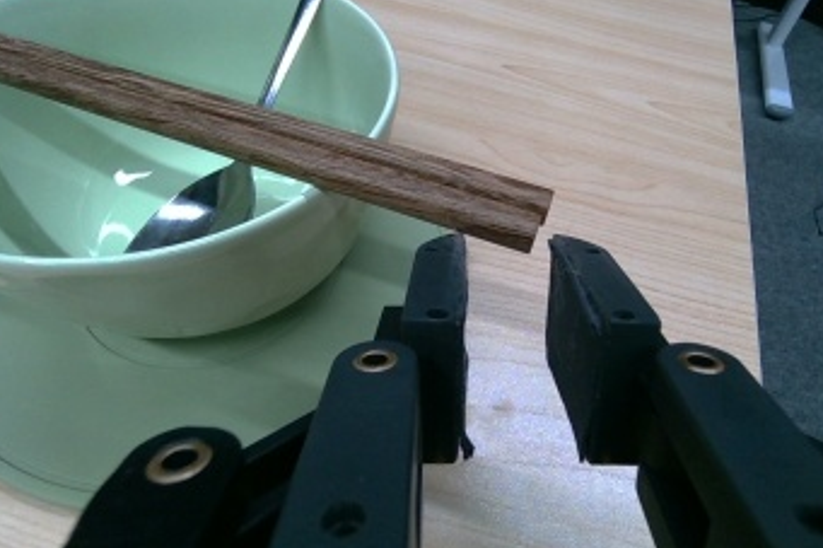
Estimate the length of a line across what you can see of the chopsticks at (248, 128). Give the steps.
Physical size ≈ 1.1 cm
Opposite edges: (239, 160), (255, 106)
Apparent size = √((255 − 239)² + (160 − 106)²) = 56 px
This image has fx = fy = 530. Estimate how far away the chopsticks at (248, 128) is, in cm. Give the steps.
Depth = focal length × physical size / apparent size = 530 × 1.1 / 56 = 10.4 cm
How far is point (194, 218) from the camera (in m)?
0.150
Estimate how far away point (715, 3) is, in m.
0.337
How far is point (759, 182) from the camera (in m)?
1.220
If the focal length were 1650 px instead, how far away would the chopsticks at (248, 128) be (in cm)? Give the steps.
Depth = focal length × physical size / apparent size = 1650 × 1.1 / 56 = 32.4 cm
